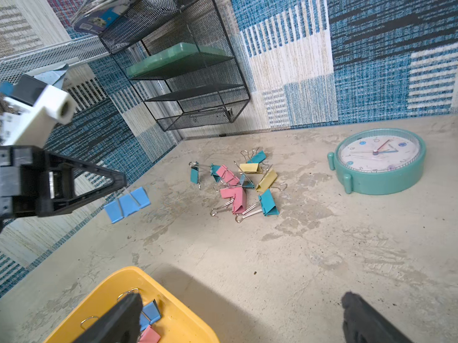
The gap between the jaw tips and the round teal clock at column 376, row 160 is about 0.335 m.
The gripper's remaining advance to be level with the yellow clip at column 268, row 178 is 0.347 m.
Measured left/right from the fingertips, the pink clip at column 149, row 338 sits 0.121 m left.
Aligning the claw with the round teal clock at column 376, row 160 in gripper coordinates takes 0.211 m right and 0.028 m down.
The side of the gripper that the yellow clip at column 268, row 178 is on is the right.
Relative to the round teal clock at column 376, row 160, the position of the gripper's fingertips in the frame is lower.
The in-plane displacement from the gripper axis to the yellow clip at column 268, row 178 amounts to 0.055 m right and 0.098 m down.
